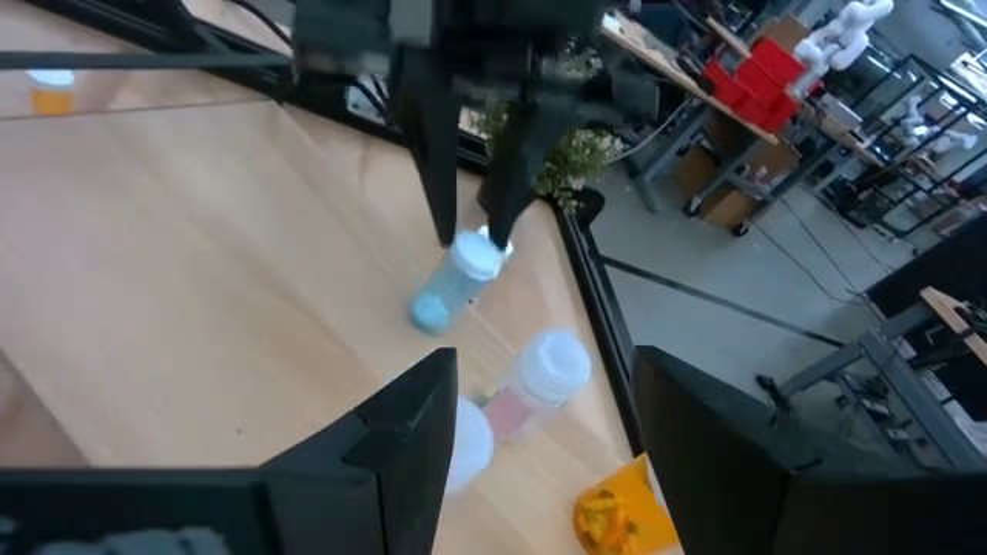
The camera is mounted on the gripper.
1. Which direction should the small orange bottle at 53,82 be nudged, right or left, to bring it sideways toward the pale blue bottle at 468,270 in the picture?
right
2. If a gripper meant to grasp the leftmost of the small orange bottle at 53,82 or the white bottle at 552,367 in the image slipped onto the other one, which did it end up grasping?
the white bottle
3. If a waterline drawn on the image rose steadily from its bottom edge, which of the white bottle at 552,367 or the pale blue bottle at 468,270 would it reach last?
the pale blue bottle
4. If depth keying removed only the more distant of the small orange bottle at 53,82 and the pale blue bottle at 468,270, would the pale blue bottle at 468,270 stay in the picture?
yes
